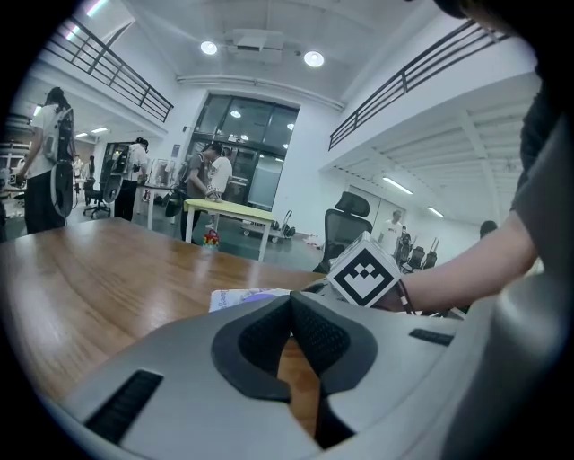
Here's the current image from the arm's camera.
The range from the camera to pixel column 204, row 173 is 1.55 m.
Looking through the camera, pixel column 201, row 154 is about 1.47 m away.
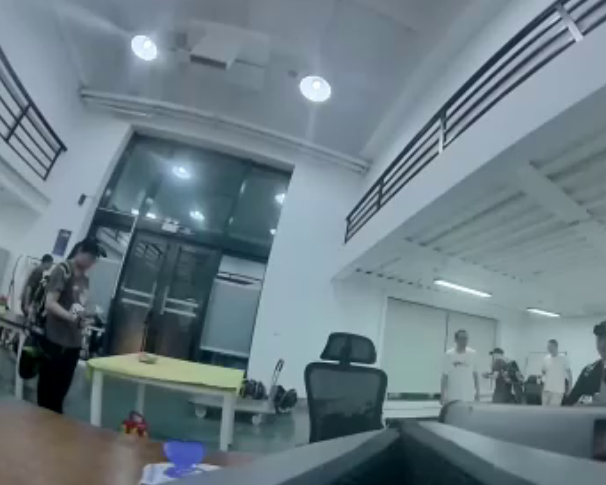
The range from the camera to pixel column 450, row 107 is 2.34 m.
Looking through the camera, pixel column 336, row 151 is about 5.19 m away.
